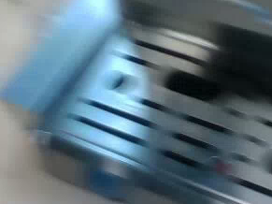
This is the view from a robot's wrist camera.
### I'm checking: the surface at x=119, y=168 further than 20 centimeters from the camera? (Y/N)
Y

### What distance is the surface at x=118, y=12 from the camera at in cm? Digits only.
48.9

### Estimate depth: the surface at x=158, y=191. Use cm. Digits only.
38.7

### Which of the two, the surface at x=175, y=93 or the surface at x=13, y=153, is further from the camera?
surface at x=13, y=153

### How far off is the surface at x=119, y=168 from the surface at x=240, y=162 in cm? Digits only.
8.7

### How far apart, point to point, are the surface at x=204, y=140 and the surface at x=158, y=191 in cm? Digits only.
4.7

